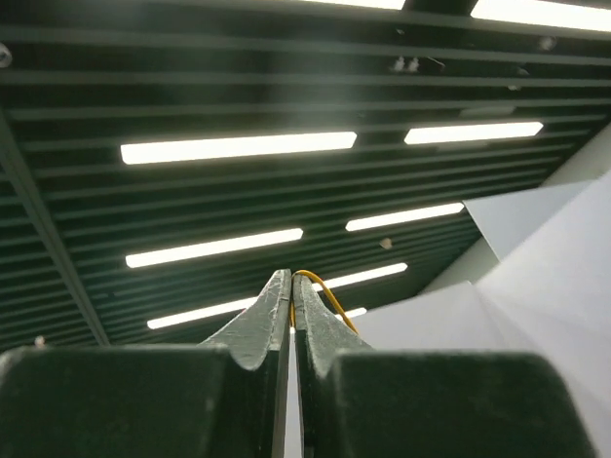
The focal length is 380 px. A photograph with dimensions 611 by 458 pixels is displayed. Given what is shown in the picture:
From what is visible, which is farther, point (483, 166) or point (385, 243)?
point (385, 243)

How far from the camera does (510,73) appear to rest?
7.437 feet

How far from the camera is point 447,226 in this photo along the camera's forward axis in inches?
150.78

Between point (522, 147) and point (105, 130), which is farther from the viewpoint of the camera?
point (522, 147)

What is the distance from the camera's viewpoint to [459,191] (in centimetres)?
329.7

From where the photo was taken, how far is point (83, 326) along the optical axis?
263.6 cm

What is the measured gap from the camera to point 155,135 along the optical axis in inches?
66.05

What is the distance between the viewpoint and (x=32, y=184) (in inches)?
60.68

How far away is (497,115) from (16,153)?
272.3 cm

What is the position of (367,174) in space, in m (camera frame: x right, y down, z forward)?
(0.414, -0.359, 2.560)

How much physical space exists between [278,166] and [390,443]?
2.13 meters

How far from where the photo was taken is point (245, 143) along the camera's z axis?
6.101 feet

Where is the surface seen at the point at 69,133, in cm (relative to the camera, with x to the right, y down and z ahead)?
(-95.1, -38.3, 151.0)

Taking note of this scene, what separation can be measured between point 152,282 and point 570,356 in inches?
96.01

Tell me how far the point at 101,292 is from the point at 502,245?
2347mm

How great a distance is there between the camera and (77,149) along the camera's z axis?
159.4 cm

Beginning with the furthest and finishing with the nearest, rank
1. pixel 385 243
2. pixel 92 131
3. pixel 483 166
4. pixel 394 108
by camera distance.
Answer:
pixel 385 243
pixel 483 166
pixel 394 108
pixel 92 131
